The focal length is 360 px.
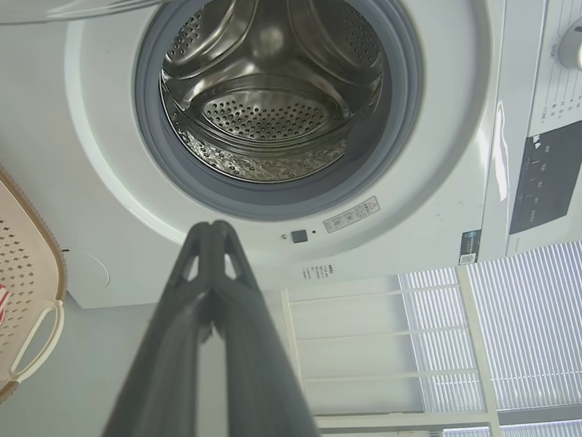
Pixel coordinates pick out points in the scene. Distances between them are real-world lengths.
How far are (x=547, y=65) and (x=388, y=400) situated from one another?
2076 millimetres

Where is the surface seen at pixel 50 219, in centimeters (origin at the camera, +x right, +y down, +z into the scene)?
(-38.1, 0.2, 51.3)

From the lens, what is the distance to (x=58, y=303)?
0.45 metres

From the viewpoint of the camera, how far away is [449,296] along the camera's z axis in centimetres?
211.4

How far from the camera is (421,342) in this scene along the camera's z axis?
211.3cm

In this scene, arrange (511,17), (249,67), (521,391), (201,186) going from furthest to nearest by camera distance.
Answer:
(521,391) → (249,67) → (201,186) → (511,17)

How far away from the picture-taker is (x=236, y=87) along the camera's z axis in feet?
2.64

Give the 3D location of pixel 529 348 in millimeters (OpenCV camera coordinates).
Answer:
(1245, 686, 2114)

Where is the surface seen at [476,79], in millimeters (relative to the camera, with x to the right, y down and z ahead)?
(202, -154, 426)

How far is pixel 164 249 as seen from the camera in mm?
558

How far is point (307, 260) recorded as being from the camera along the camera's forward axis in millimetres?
580

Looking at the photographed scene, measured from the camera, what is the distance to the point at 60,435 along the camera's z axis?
0.59 metres

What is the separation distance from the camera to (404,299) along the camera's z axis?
2.13 metres

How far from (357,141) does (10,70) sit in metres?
0.45

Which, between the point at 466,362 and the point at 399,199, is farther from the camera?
the point at 466,362

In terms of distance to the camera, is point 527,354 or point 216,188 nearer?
point 216,188

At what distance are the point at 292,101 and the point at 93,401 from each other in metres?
0.79

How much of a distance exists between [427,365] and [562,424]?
2.379ft

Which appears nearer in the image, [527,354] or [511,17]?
[511,17]

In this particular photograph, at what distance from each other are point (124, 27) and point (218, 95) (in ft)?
1.47

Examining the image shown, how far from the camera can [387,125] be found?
0.46 metres

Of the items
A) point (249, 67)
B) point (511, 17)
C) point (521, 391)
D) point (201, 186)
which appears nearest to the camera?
point (511, 17)

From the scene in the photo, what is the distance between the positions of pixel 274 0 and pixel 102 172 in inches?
19.13
